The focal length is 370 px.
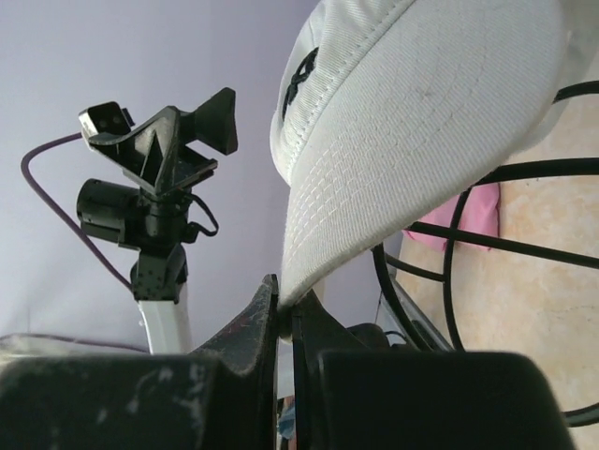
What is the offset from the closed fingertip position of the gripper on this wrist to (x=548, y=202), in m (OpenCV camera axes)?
(0.270, -0.047, 0.237)

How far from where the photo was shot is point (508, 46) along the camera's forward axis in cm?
9.3

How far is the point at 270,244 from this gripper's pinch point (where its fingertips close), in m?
0.711

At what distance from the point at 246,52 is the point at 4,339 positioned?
88.1cm

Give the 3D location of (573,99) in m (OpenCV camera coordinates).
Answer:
(0.277, -0.130, 0.366)

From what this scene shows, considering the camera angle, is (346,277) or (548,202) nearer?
(548,202)

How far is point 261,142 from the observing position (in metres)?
0.799

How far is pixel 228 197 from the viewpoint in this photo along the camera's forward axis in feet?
2.702

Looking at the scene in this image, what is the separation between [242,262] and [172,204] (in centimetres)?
44.9

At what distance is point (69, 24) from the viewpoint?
716 millimetres

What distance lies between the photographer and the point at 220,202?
82.5 centimetres

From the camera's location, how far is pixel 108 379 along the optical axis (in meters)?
0.032

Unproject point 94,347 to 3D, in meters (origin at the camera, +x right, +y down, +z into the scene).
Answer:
(-0.502, 0.291, 0.889)

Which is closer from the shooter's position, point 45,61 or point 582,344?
point 582,344

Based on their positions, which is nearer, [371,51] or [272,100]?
[371,51]

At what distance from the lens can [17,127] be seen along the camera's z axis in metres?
0.758

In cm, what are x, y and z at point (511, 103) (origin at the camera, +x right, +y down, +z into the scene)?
(5.0, -3.0, 8.6)

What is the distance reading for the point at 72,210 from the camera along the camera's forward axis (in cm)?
80.7

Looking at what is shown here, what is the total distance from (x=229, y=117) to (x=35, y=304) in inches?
31.11

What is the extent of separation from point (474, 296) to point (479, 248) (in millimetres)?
67

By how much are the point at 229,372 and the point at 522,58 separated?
0.098 metres

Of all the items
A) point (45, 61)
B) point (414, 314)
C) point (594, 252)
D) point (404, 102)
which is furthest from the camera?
point (45, 61)

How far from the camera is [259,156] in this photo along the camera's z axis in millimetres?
805

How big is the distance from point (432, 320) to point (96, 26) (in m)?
0.844

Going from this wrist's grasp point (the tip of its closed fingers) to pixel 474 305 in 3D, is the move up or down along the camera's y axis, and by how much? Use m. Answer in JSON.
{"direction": "down", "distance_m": 0.087}

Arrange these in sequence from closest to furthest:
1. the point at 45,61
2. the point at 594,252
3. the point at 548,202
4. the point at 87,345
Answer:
the point at 594,252 < the point at 548,202 < the point at 45,61 < the point at 87,345

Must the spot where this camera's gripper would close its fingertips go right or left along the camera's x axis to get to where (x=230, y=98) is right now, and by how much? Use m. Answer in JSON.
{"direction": "left", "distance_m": 0.066}
